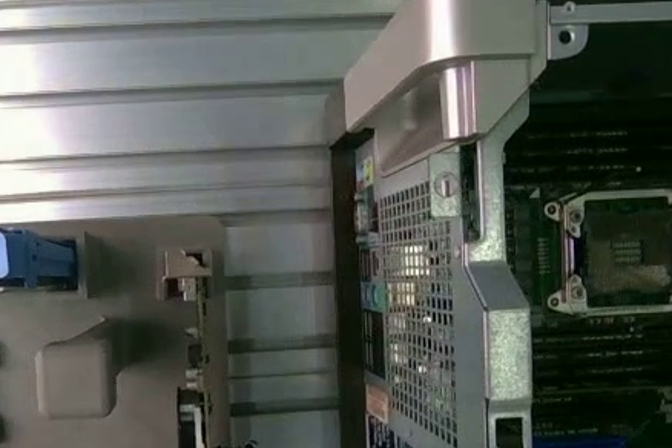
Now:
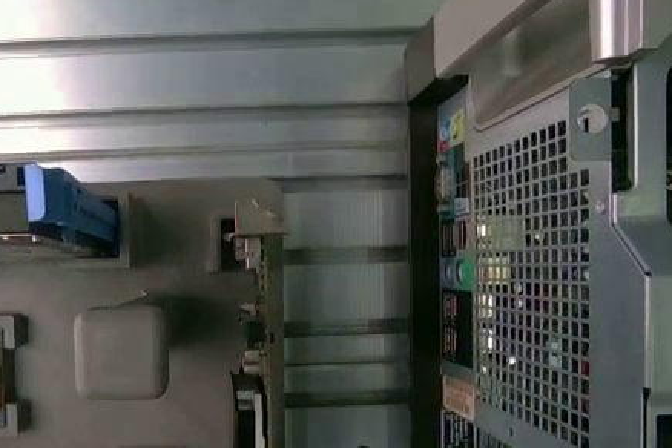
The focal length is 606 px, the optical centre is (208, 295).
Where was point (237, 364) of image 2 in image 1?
[183, 380]
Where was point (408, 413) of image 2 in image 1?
[338, 418]
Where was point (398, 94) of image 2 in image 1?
[322, 138]
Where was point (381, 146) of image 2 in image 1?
[309, 184]
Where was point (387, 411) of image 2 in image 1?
[321, 417]
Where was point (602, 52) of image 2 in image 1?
[450, 133]
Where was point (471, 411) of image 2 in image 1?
[385, 416]
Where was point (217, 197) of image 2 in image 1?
[163, 235]
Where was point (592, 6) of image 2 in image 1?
[442, 97]
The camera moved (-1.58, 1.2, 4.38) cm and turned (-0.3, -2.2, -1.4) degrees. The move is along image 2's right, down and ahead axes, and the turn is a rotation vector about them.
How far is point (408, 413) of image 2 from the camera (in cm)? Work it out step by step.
In image 1: (338, 418)
Lens distortion: small
Without the rotation = (338, 418) rotated by (0.3, 2.2, 1.4) degrees = (359, 419)
Parallax in x = 359 − 408 = -49 px
Pixels from centre = 359 − 208 = 151 px
Depth = (focal length × move right − pixels from centre × move ahead) / parallax = (606 × (-1.58) − 151 × 4.38) / (-49) = (-957.48 − 661.38) / (-49) = -1618.86 / (-49) = 33.0 cm
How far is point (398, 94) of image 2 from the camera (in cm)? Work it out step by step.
In image 1: (322, 138)
Lens distortion: small
Without the rotation = (322, 138) rotated by (0.3, 2.2, 1.4) degrees = (350, 136)
Parallax in x = 350 − 398 = -48 px
Pixels from centre = 350 − 208 = 142 px
Depth = (focal length × move right − pixels from centre × move ahead) / parallax = (606 × (-1.58) − 142 × 4.38) / (-48) = (-957.48 − 621.96) / (-48) = -1579.44 / (-48) = 32.9 cm
